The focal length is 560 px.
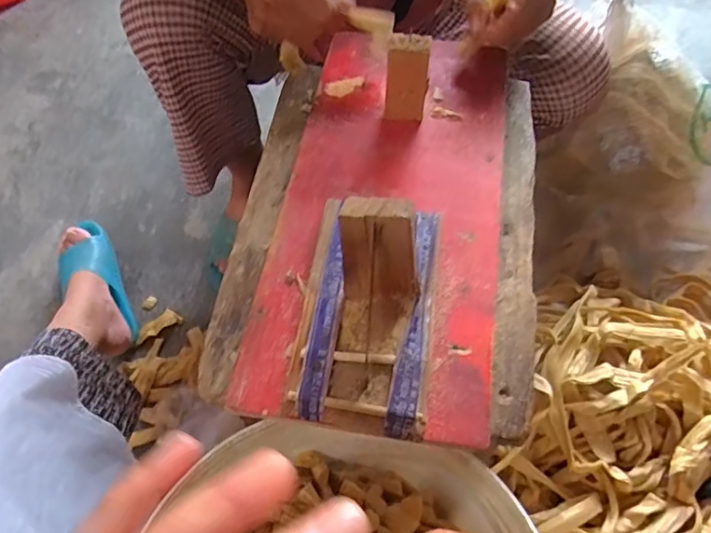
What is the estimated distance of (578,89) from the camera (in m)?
0.67

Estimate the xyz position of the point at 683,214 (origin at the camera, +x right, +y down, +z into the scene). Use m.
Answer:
(0.516, -0.081, 0.885)

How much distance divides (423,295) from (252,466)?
0.742 ft

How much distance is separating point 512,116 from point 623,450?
44.2cm

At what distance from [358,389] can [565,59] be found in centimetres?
50.8

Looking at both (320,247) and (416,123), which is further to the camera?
(416,123)

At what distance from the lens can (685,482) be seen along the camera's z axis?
66.8 cm

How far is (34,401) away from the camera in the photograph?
52.5cm

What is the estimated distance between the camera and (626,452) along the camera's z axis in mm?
683

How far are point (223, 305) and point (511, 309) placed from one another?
20.8cm

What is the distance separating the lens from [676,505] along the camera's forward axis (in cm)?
66.6

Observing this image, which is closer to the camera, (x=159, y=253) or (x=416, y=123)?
(x=416, y=123)

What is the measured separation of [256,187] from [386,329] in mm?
182

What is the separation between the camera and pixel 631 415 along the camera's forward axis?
2.247 feet

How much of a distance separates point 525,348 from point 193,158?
51.9cm

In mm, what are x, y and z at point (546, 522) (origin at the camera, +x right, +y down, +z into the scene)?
(219, 294, 647)

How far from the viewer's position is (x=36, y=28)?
4.151 feet

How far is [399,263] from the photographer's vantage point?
346mm

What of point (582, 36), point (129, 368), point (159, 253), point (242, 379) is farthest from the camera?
point (159, 253)

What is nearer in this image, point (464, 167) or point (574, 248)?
point (464, 167)

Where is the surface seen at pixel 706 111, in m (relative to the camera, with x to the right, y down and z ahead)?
(0.476, -0.210, 0.762)

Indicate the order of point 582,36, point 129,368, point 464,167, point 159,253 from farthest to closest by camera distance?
point 159,253, point 129,368, point 582,36, point 464,167

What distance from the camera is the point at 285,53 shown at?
53.1cm
